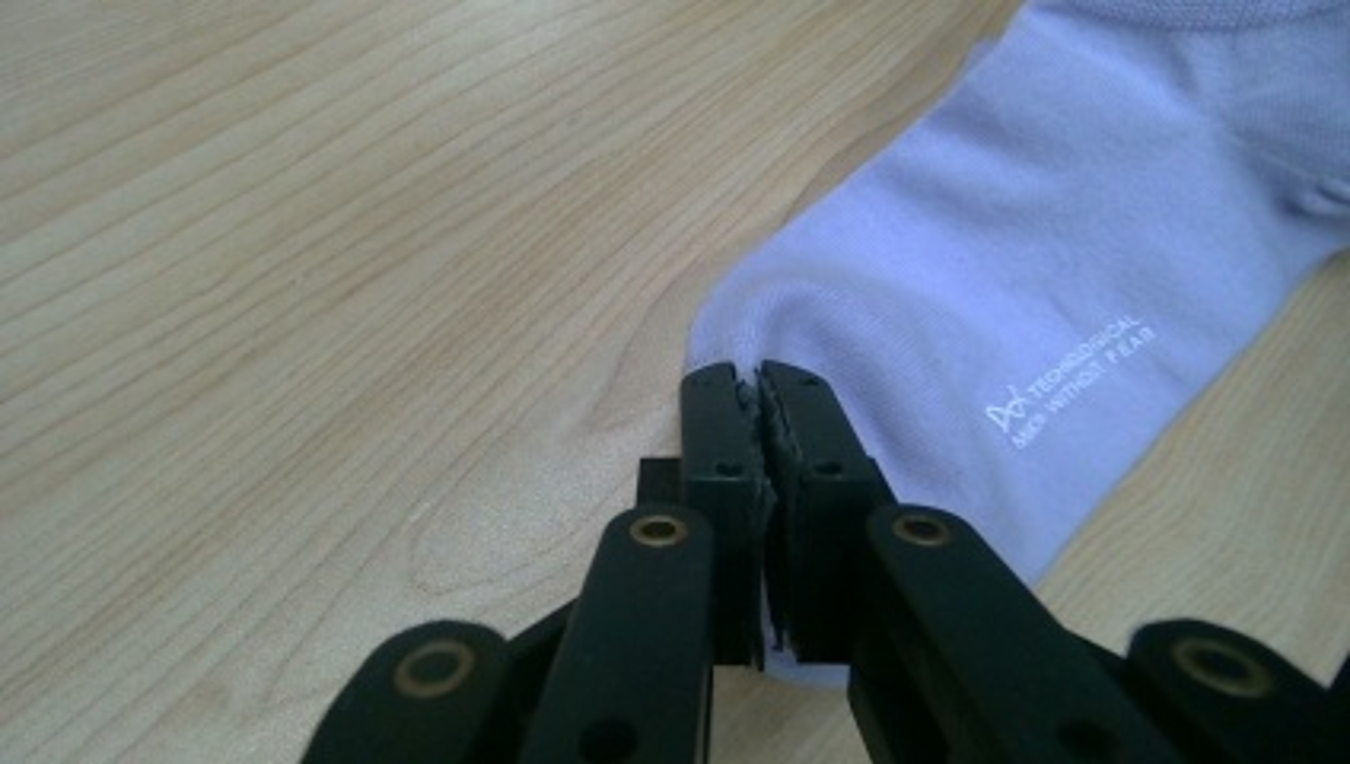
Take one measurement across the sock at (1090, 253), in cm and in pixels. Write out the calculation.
True size ≈ 8.3 cm
Opposite edges: (937, 110), (1219, 372)
Size in the image = √((1219 − 937)² + (372 − 110)²) = 385 px
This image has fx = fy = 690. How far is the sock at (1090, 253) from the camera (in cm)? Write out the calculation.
Depth = focal length × true size ÷ size in the image = 690 × 8.3 ÷ 385 = 14.9 cm
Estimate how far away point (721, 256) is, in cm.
15.4
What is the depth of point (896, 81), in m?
0.178
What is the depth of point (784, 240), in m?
0.138
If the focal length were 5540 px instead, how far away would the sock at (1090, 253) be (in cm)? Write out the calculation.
Depth = focal length × true size ÷ size in the image = 5540 × 8.3 ÷ 385 = 119.4 cm
